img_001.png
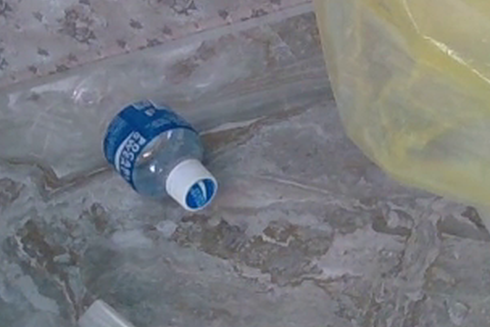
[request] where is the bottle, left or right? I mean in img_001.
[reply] left
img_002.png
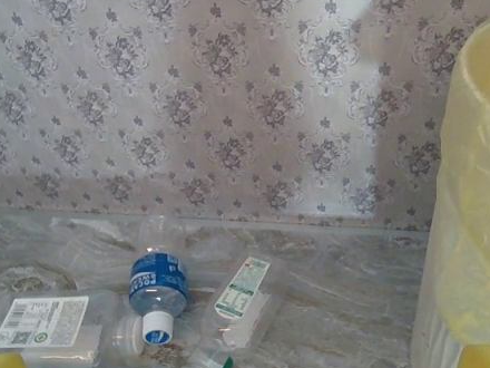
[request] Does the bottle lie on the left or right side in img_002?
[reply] left
